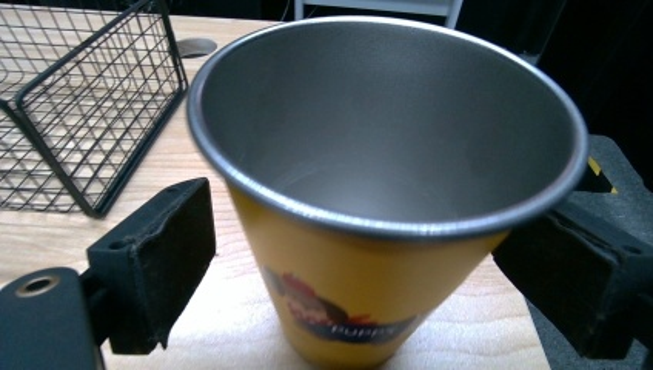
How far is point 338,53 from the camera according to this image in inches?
4.28

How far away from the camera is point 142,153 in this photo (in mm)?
221

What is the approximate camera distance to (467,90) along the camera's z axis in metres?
0.102

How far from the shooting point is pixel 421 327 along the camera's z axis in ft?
0.493

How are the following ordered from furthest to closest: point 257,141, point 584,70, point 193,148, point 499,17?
point 499,17
point 584,70
point 193,148
point 257,141

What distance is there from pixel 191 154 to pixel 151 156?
2.6cm

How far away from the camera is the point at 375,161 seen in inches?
4.63

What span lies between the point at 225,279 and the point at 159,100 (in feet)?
0.580

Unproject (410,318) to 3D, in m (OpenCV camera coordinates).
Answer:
(0.022, 0.035, 0.086)

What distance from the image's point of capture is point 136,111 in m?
0.256

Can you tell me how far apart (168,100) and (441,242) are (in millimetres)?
265

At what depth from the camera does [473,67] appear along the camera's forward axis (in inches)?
3.87

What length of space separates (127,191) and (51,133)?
3.60 inches

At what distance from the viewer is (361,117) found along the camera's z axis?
0.359ft

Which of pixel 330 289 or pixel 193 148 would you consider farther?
pixel 193 148

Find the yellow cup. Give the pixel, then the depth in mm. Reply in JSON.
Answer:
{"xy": [362, 255], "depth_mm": 56}

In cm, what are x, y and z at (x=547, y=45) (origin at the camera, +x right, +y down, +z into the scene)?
(67.3, -42.3, 100.9)

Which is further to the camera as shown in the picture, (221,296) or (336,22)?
(221,296)
